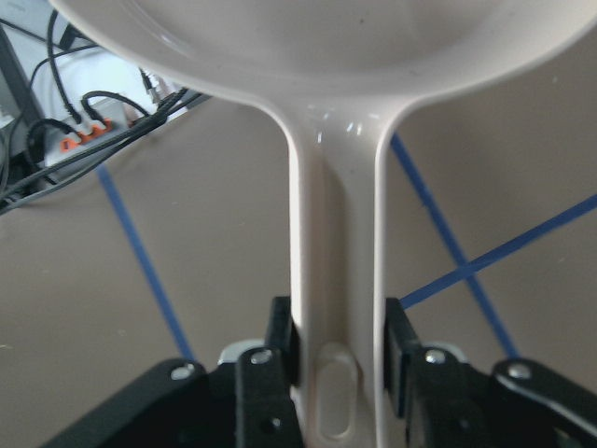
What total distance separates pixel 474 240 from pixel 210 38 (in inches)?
10.73

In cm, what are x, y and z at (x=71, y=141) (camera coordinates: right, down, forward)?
(-22.0, -7.8, 41.0)

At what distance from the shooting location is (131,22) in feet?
0.501

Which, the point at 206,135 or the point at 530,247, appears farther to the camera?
the point at 206,135

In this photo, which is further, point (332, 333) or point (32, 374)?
point (32, 374)

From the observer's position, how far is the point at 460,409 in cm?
8.6

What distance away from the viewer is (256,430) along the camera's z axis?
80 mm

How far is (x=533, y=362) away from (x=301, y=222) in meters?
0.072

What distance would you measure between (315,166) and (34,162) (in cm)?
38.3

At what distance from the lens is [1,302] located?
391 millimetres

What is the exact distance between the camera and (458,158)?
0.368 meters

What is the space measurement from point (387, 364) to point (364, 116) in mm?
76

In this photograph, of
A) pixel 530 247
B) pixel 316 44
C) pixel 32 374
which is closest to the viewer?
pixel 316 44

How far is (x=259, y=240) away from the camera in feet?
1.235

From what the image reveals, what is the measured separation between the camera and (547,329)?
0.342m

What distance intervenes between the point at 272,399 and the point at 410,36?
0.144 m

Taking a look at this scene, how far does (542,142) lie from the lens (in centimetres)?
36.3

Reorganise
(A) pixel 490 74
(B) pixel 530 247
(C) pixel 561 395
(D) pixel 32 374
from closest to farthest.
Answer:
(C) pixel 561 395 → (A) pixel 490 74 → (B) pixel 530 247 → (D) pixel 32 374

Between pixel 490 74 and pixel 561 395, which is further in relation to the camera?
pixel 490 74

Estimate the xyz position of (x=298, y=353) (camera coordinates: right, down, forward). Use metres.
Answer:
(-0.001, 0.041, 0.135)

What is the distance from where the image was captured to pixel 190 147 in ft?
1.292

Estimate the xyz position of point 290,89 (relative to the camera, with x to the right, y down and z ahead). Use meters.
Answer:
(-0.004, -0.045, 0.144)

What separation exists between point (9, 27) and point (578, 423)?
0.573 metres
